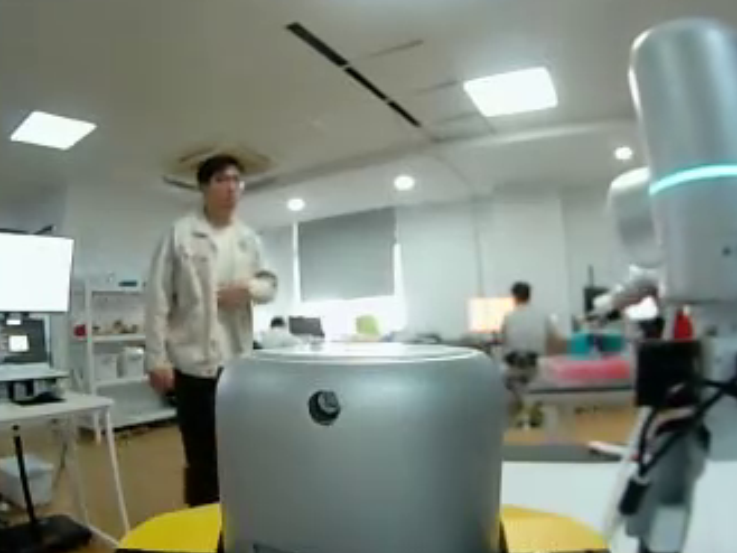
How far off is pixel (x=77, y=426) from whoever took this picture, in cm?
Around 398.5 cm
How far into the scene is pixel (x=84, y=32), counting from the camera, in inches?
Around 80.4 in
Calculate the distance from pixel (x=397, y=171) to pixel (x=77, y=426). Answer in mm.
Around 4160 mm
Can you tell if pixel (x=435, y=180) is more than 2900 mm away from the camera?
Yep
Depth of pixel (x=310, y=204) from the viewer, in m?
Around 5.479 m
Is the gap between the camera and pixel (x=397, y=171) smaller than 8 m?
Yep
